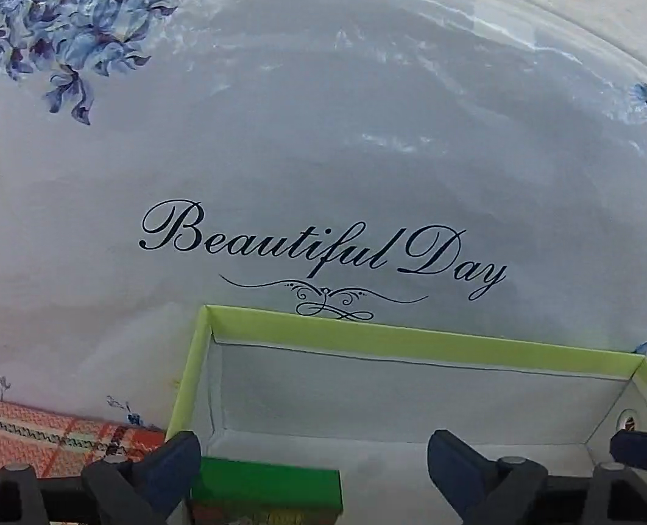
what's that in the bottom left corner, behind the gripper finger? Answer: it's a piece of orange-red checked fabric.
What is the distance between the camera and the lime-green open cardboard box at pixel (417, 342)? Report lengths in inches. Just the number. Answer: 8.7
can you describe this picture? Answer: a gripper's dark fingers reach over an open box with a lime-green rim, which sits on a pale flowery covering with fancy black lettering, next to a bit of orange checked cloth.
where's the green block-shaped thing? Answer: inside the open box
